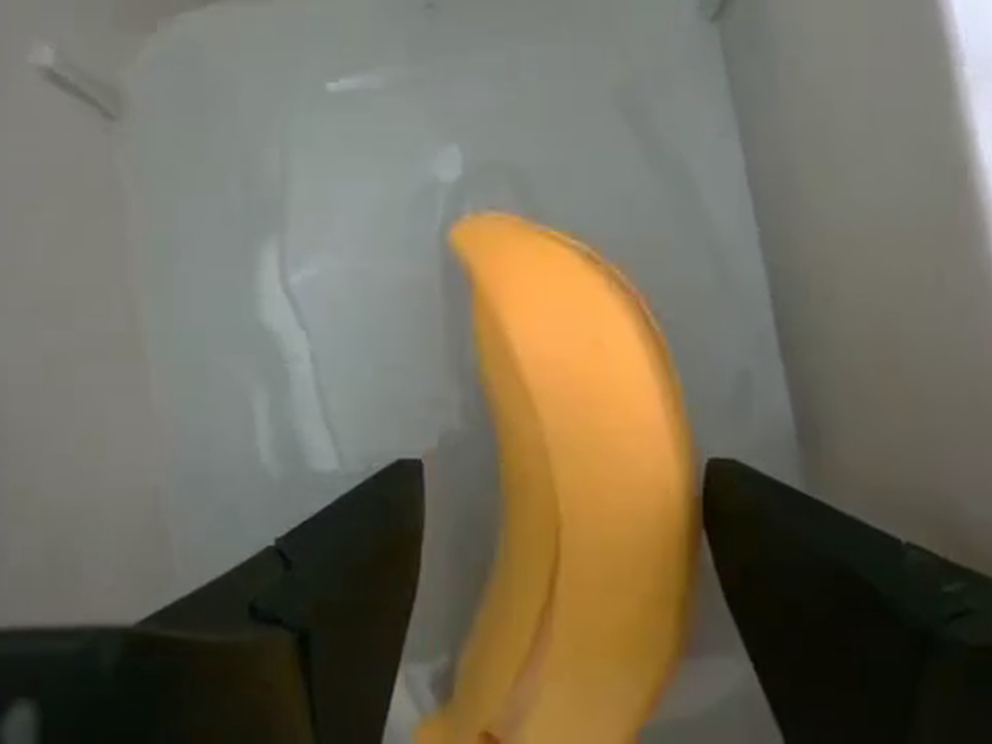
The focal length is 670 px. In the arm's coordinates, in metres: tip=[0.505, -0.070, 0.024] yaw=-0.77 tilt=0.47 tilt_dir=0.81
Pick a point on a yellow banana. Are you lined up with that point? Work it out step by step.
Yellow banana: at (577, 416)
Going straight down, the gripper lands at: (571, 495)
Offset right in the picture ≈ 0.000 m
Offset up in the picture ≈ 0.011 m
Picture right, in the arm's axes = (cos(yaw), sin(yaw)) = (cos(-0.77), sin(-0.77)) = (0.718, -0.696)
Picture up, in the arm's axes = (-sin(yaw), cos(yaw)) = (0.696, 0.718)
Move = offset right × picture right + offset up × picture up = 0.000 × (0.718, -0.696) + 0.011 × (0.696, 0.718) = (0.008, 0.008) m
Target = tip + move = (0.505, -0.070) + (0.008, 0.008) = (0.513, -0.062) m
Length of the move = √(0.008² + 0.008²) = 0.011 m
Lined up (within 0.02 m)? 0.011 < 0.02, so yes
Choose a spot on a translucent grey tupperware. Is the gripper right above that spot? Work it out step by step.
Translucent grey tupperware: at (259, 249)
Going straight down, the gripper lands at: (571, 495)
Offset right in the picture ≈ -0.057 m
Offset up in the picture ≈ 0.045 m
Picture right, in the arm's axes = (cos(yaw), sin(yaw)) = (cos(-0.77), sin(-0.77)) = (0.718, -0.696)
Picture up, in the arm's axes = (-sin(yaw), cos(yaw)) = (0.696, 0.718)
Move = offset right × picture right + offset up × picture up = -0.057 × (0.718, -0.696) + 0.045 × (0.696, 0.718) = (-0.010, 0.072) m
Target = tip + move = (0.505, -0.070) + (-0.010, 0.072) = (0.495, 0.002) m
Length of the move = √((-0.010)² + 0.072²) = 0.073 m
Lined up (within 0.02 m)? 0.073 ≥ 0.02, so no
